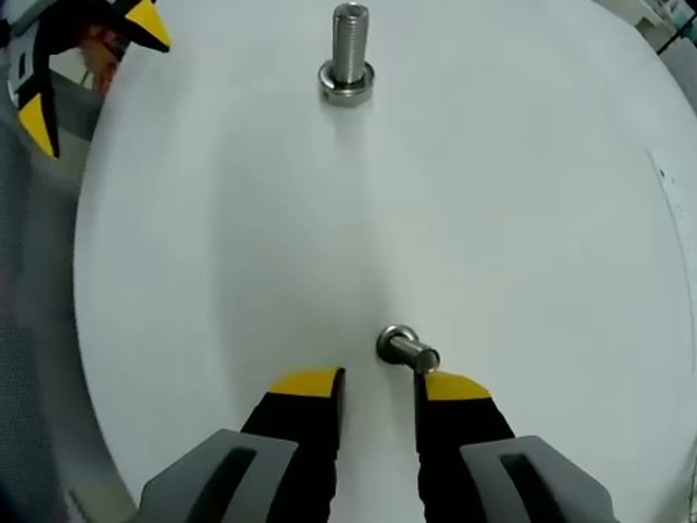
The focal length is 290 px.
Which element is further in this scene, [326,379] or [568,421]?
[568,421]

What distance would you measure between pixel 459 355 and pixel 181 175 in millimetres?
197

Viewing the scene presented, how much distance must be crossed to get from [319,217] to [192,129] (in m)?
0.115

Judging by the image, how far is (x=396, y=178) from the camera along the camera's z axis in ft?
0.525

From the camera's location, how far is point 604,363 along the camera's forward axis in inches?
5.48

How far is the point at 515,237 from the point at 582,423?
0.149 metres

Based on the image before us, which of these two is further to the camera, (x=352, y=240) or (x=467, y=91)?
(x=467, y=91)

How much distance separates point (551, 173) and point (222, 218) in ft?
0.726

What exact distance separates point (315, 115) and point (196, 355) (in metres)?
0.160

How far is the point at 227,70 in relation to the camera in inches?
6.93

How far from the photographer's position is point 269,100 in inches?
6.68

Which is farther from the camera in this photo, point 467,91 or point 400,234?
point 467,91

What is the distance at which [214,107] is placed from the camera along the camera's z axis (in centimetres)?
16.9

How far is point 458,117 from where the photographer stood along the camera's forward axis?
0.171m

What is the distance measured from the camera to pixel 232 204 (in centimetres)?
15.5

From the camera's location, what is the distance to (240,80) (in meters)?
0.174

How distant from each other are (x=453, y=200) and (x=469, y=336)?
0.078 metres

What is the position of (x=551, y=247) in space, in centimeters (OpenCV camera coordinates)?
(13.0, -0.7, 15.4)

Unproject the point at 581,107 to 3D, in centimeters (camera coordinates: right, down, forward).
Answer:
(22.3, -14.6, 18.3)

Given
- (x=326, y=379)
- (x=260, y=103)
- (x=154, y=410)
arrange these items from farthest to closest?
(x=260, y=103) → (x=154, y=410) → (x=326, y=379)

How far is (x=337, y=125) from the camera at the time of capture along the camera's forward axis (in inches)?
6.55

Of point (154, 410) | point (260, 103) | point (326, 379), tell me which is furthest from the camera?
point (260, 103)

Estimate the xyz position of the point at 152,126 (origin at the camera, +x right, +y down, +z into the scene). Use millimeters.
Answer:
(-151, -98, 166)
